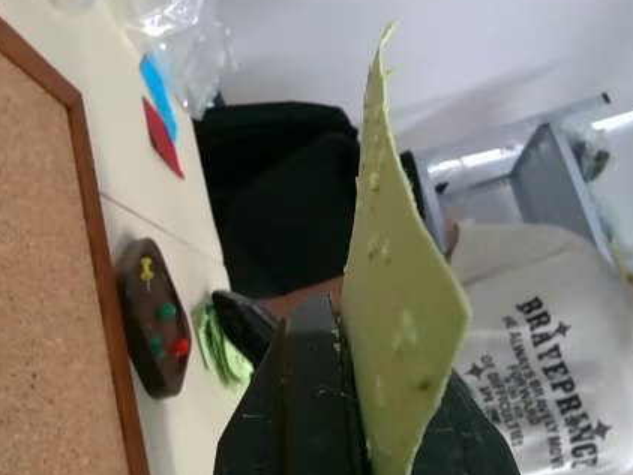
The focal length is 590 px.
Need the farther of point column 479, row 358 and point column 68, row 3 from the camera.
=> point column 479, row 358
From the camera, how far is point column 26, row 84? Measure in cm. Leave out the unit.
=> 27.9
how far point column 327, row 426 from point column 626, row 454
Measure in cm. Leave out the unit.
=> 96.2
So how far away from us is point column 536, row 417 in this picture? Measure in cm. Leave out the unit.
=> 85.3
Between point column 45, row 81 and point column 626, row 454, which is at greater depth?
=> point column 626, row 454
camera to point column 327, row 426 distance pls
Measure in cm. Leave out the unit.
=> 6.4
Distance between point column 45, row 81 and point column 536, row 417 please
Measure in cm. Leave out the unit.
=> 79.3
